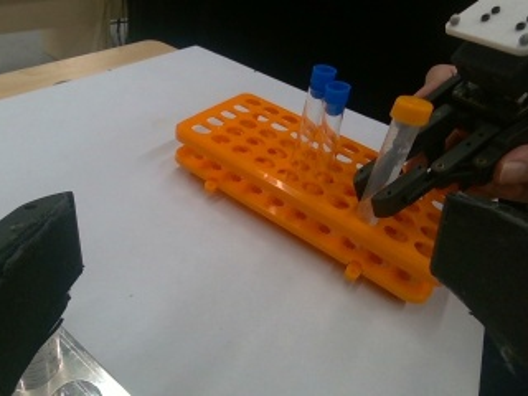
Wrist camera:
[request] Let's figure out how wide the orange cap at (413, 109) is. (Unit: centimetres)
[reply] 2.0 centimetres
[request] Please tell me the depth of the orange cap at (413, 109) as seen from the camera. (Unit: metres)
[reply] 0.205 metres
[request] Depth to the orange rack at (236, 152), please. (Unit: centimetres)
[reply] 30.9 centimetres
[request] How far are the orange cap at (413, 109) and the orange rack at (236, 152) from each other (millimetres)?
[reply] 142 millimetres
